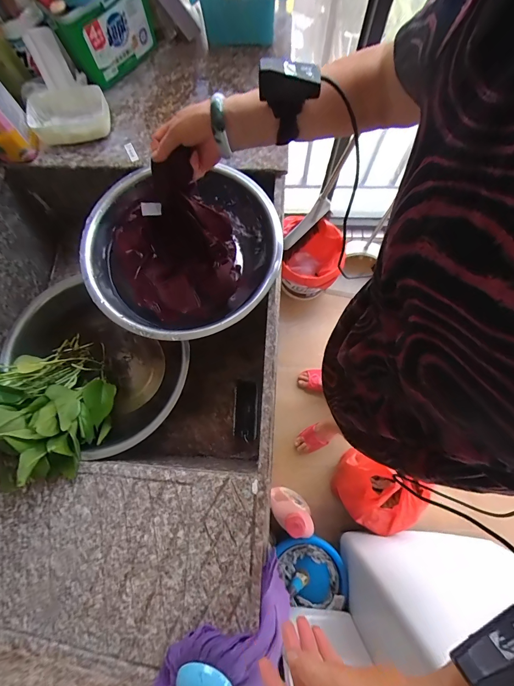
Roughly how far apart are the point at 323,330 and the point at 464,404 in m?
1.125

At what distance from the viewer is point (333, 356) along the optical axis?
734 mm

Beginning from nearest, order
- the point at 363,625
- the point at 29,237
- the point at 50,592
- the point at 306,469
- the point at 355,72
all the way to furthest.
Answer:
1. the point at 355,72
2. the point at 50,592
3. the point at 29,237
4. the point at 363,625
5. the point at 306,469

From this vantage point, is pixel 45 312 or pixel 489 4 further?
pixel 45 312

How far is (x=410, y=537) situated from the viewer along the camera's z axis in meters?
1.034

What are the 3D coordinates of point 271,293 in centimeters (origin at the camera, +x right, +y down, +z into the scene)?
(2.6, -8.9, 55.9)

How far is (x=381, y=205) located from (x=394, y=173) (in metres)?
0.127

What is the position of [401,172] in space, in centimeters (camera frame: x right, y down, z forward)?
(58.1, -68.7, 124.7)

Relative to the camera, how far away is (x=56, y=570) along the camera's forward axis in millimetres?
534

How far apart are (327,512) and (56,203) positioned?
128.7 cm

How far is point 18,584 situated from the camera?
544mm

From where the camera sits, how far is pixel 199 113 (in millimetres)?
383

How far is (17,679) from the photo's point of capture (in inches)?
18.15

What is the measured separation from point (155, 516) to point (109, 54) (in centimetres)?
88.0

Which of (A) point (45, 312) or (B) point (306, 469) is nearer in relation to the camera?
(A) point (45, 312)

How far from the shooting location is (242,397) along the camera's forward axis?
0.705 meters

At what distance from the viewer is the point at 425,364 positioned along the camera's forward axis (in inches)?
10.78

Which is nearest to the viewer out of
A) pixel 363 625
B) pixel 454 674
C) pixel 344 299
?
pixel 454 674

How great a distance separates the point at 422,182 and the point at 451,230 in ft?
0.183

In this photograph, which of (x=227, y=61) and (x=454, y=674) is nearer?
(x=454, y=674)

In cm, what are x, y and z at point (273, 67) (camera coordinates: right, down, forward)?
(1.8, -29.8, 33.6)

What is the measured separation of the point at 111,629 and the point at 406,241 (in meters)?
0.685

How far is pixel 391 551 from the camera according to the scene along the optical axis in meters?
1.019
